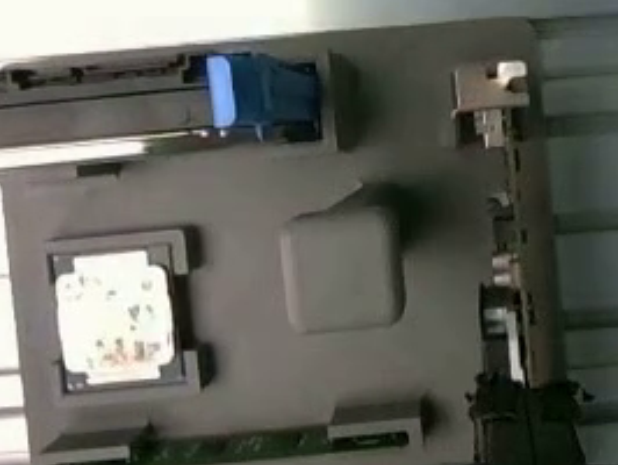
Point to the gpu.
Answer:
(516, 231)

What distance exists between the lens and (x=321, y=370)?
15.03 inches

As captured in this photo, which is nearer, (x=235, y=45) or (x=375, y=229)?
(x=375, y=229)

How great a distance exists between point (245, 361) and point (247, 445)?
33mm

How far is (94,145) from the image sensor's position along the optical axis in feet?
0.75

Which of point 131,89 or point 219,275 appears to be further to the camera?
point 219,275

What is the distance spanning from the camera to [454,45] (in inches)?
14.10

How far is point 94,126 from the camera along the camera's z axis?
22.8 cm

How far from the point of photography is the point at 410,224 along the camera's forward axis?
1.214 feet

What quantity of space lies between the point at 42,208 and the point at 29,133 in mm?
166

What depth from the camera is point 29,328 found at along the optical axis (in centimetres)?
39.5

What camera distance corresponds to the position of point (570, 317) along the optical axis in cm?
36.9

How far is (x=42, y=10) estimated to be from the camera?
392 mm

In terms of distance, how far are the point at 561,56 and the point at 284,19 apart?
0.373 feet

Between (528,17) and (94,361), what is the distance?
0.714 ft

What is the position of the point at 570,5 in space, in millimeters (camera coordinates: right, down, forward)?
(105, -91, 354)

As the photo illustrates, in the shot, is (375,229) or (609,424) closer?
(375,229)

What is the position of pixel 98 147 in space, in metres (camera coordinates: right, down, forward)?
(-0.049, -0.021, 0.231)
